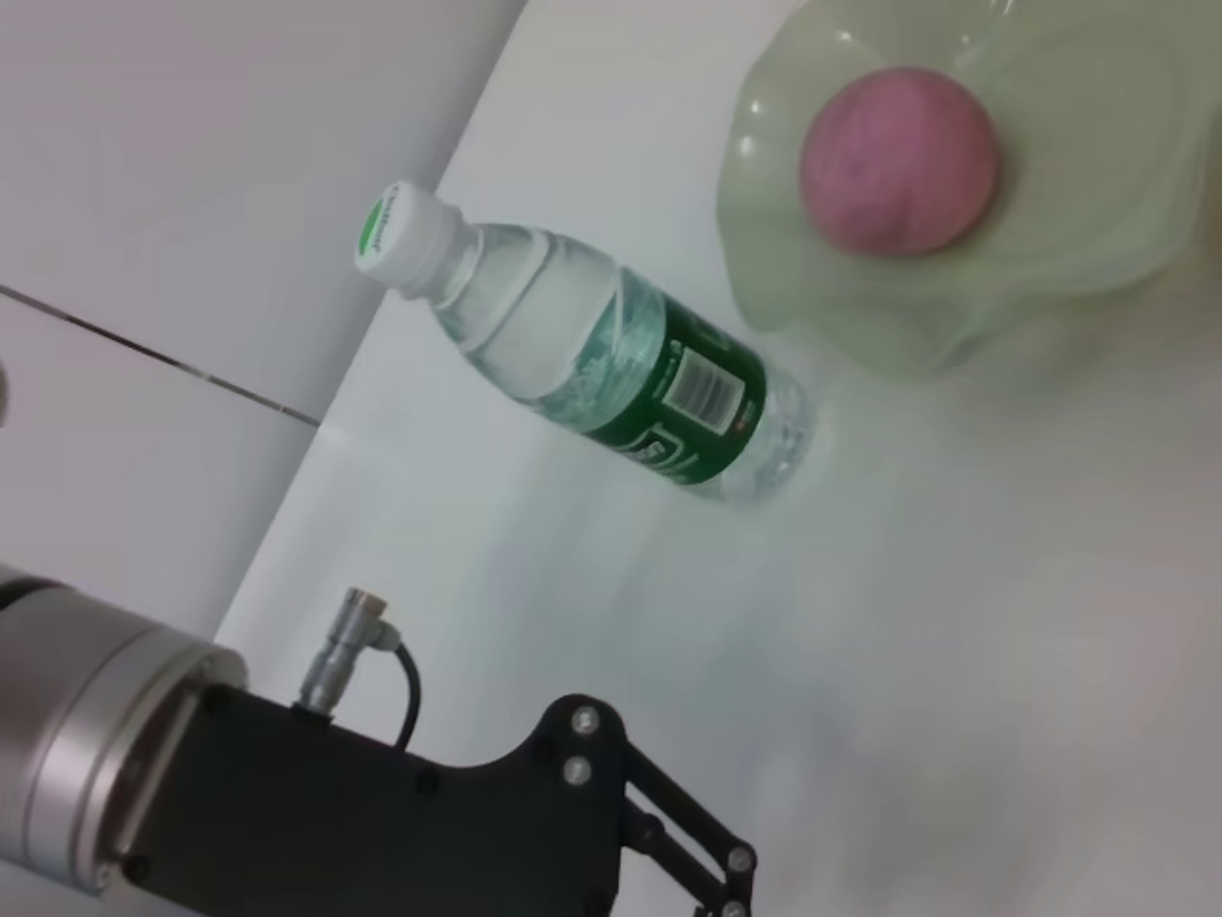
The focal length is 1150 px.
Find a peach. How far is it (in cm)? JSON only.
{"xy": [896, 159], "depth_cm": 38.5}
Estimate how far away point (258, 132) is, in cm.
74.6
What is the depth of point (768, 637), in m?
0.415
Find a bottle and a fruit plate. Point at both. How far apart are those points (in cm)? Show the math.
Bottle: at (583, 365), depth: about 38.1 cm
Fruit plate: at (1070, 249), depth: about 38.1 cm
Offset across the image: about 16.4 cm
Depth offset = 38.1 - 38.1 = 0.0 cm
Distance = sqrt(offset across the image^2 + depth offset^2) = sqrt(16.4^2 + 0.0^2) = 16.4 cm
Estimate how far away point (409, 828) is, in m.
0.226
